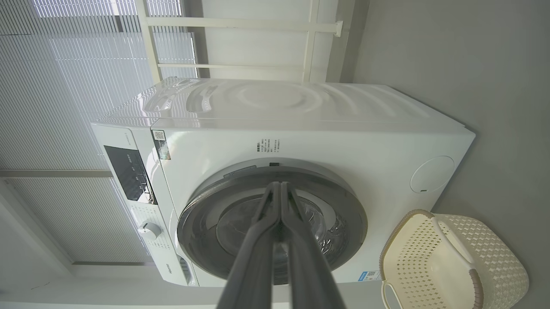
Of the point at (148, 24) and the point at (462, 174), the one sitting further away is the point at (148, 24).
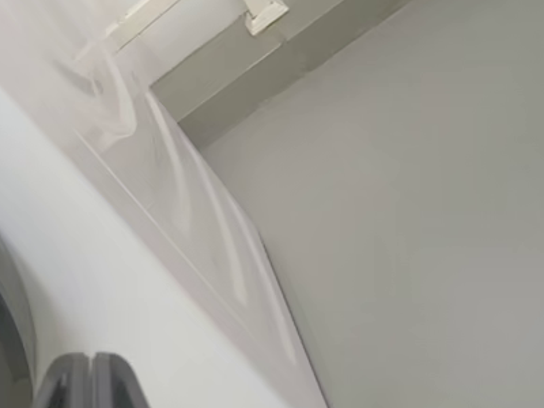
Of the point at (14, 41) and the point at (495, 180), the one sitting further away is the point at (495, 180).
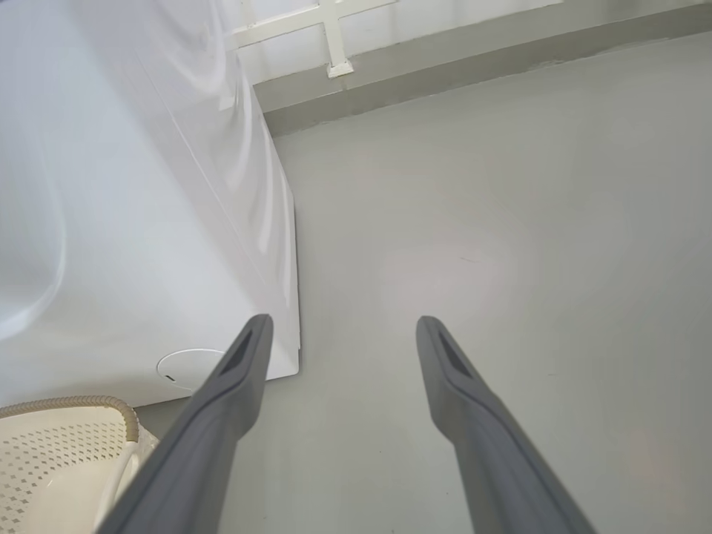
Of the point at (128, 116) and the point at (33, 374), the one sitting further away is the point at (33, 374).
